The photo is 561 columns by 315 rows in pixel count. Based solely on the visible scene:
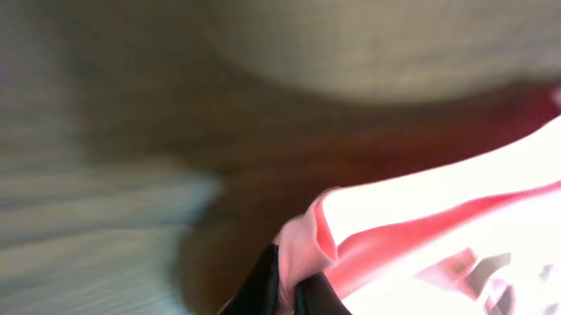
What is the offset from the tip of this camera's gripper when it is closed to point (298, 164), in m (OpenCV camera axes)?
(0.008, -0.031, 0.036)

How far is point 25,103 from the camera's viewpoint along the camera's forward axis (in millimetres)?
99

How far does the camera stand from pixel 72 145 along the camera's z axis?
0.347 ft

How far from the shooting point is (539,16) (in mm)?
148

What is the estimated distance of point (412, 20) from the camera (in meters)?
0.130

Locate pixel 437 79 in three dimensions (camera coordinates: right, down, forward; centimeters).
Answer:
(7.7, -3.9, 14.1)

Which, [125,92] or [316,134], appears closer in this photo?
[125,92]

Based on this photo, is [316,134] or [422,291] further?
[422,291]

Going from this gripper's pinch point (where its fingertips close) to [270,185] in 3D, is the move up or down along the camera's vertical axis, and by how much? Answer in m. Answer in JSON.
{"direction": "up", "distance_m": 0.021}

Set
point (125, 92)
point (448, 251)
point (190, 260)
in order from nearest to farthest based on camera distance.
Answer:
point (125, 92) → point (190, 260) → point (448, 251)

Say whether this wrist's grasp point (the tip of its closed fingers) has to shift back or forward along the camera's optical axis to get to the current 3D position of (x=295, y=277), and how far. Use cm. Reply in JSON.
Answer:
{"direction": "back", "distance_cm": 2.5}

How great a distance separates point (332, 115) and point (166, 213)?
8.5 centimetres

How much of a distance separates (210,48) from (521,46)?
16.0 cm

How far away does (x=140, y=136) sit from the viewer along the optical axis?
11.1 cm

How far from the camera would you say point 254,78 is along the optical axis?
118mm

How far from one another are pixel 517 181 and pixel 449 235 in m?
0.056

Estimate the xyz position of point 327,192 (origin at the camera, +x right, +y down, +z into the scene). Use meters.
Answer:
(0.021, 0.016, 0.139)

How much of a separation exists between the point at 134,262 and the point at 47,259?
3.2 cm

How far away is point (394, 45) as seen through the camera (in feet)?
0.428

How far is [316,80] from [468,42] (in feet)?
0.273

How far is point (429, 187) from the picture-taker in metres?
0.153

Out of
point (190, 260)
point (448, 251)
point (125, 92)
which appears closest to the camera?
point (125, 92)

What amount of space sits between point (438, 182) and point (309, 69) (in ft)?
0.309

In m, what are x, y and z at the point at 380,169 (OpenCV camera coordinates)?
(0.049, 0.006, 0.143)

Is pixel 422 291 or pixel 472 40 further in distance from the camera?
pixel 422 291

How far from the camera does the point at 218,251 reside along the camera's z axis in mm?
131

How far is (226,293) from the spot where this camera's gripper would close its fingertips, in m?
0.058
